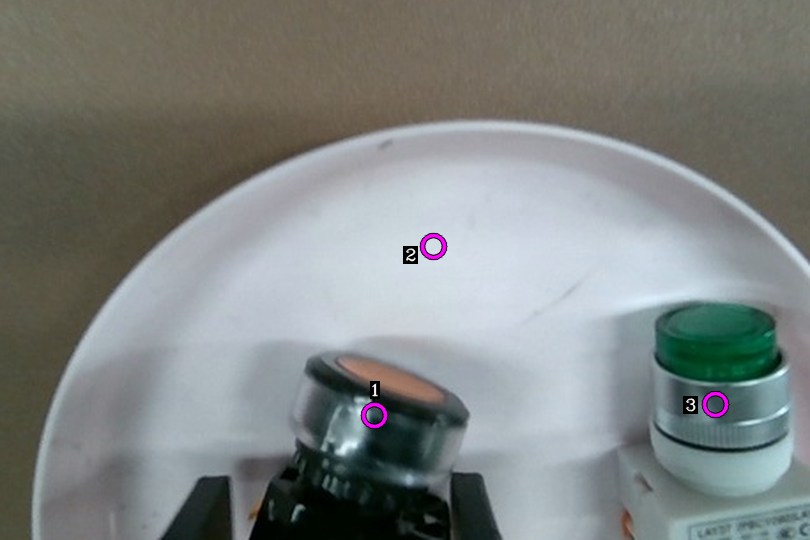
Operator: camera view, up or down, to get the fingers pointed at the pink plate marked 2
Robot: up
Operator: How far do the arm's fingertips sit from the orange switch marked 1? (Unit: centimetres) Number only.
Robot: 4.2
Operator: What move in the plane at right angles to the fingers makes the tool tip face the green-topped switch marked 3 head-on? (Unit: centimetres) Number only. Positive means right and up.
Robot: [7.6, 3.4]
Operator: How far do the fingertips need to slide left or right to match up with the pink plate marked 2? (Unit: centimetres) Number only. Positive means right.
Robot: 2.1
